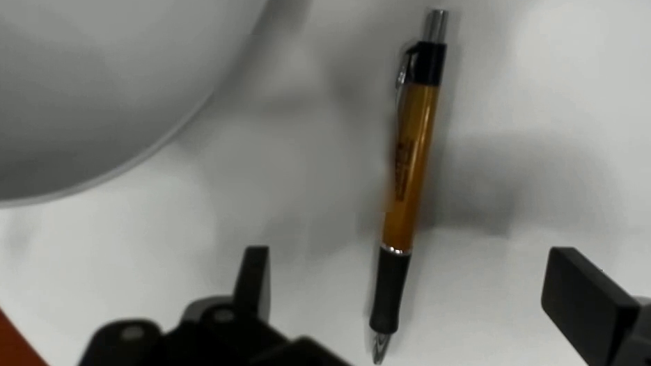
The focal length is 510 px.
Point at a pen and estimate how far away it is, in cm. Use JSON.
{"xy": [414, 158], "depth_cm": 18.4}
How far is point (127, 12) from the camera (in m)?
0.170
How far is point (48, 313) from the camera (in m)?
0.221
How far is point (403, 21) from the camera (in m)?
0.180
